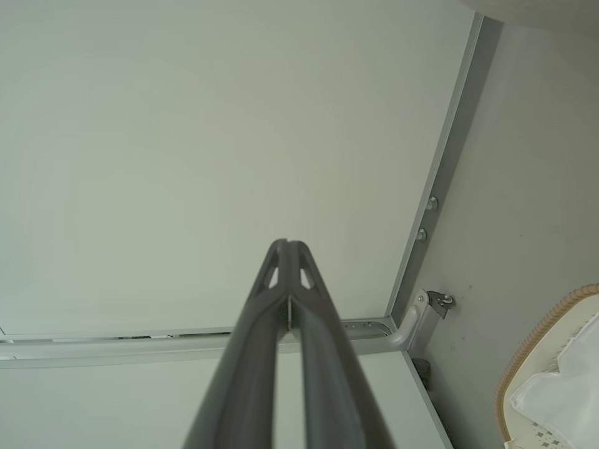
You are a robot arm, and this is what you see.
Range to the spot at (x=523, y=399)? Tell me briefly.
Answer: The depth is 17 inches.
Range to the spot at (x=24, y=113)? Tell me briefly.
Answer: The depth is 21 inches.
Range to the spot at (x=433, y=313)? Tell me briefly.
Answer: The depth is 34 inches.
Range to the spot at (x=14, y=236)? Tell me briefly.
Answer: The depth is 26 inches.
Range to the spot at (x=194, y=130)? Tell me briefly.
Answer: The depth is 24 inches.
